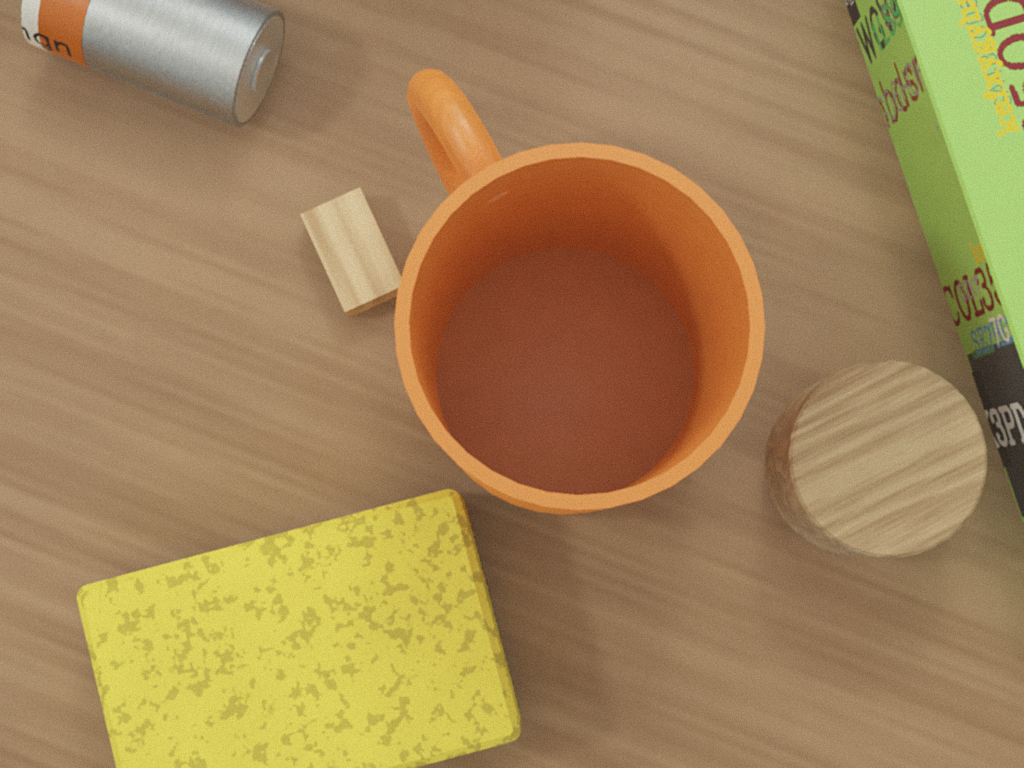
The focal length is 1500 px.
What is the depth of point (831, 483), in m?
0.368
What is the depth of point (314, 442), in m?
0.408
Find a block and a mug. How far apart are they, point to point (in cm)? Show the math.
Block: at (353, 252), depth ≈ 40.2 cm
Mug: at (571, 316), depth ≈ 40.7 cm
Offset in the image plane ≈ 6.1 cm
Depth offset = 40.7 - 40.2 = 0.5 cm
Total distance = √(offset in the image plane² + depth offset²) = √(6.1² + 0.5²) = 6.1 cm
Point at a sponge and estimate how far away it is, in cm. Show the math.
Location: (308, 648)
Edge pixels: (104, 713), (493, 612)
Span in the image = √((493 - 104)² + (713 - 612)²) = 402 px
Real span ≈ 9.9 cm
Distance from the camera = focal length × real span / span in the image = 1500 × 9.9 / 402 = 36.9 cm
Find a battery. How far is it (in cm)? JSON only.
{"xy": [169, 47], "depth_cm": 38.6}
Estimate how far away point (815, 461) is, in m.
0.369
